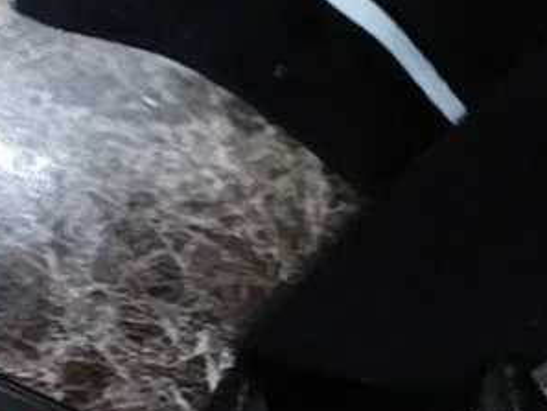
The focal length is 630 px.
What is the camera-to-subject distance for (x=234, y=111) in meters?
0.103

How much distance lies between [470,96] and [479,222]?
0.021 meters

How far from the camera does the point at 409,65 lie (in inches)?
3.88

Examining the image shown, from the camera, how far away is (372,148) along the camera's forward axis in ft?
0.336

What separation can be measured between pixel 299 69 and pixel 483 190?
1.38 inches

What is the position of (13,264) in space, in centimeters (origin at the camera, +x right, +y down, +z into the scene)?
(-4.6, 1.1, 10.7)

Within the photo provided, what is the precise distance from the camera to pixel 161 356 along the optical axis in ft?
0.369

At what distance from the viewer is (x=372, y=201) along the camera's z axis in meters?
0.104

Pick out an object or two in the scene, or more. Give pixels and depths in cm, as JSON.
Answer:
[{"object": "black sock", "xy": [411, 39], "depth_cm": 9.7}]

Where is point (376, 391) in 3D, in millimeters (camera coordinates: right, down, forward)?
(17, 33, 107)

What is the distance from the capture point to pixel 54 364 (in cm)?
11.2

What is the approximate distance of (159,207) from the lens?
0.106m

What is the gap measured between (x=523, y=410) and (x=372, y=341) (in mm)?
30

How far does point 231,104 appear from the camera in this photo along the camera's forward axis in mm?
103

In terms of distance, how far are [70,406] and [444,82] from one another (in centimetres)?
9.1
